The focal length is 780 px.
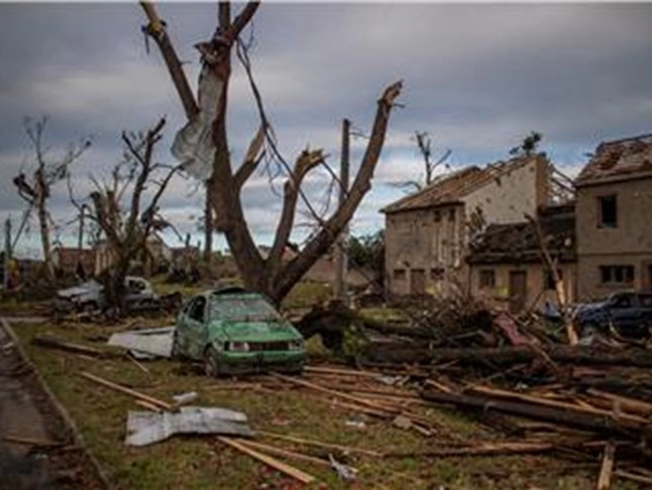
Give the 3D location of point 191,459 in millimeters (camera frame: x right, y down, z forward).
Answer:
(-1431, 2275, 8278)

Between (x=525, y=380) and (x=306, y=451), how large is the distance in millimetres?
5538

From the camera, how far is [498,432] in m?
9.64

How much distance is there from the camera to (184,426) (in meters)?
9.34

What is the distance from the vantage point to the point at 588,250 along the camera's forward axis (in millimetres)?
34438

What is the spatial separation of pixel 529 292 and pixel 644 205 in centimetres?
736

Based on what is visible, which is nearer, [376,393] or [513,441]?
[513,441]

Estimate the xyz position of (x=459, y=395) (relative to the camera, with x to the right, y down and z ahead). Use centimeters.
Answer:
(189, 213, 1097)

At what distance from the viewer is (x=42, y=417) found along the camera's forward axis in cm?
1164

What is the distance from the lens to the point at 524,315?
17581 mm

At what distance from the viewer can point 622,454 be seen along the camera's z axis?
26.6 ft

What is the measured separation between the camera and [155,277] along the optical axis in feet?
215

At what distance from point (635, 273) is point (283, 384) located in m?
23.1

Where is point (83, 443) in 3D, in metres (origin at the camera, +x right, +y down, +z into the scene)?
(-2.84, 2.32, 9.16)

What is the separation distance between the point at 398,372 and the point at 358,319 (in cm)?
295

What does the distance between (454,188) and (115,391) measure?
1349 inches

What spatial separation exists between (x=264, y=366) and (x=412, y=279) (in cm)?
3125

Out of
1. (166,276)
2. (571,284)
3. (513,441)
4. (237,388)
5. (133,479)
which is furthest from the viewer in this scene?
(166,276)

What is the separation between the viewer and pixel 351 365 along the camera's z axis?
15.6m

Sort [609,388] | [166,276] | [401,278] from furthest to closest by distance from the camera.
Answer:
[166,276] > [401,278] > [609,388]

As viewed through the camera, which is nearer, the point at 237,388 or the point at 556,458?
the point at 556,458

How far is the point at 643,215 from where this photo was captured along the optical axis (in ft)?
105

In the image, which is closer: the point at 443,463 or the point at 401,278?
the point at 443,463
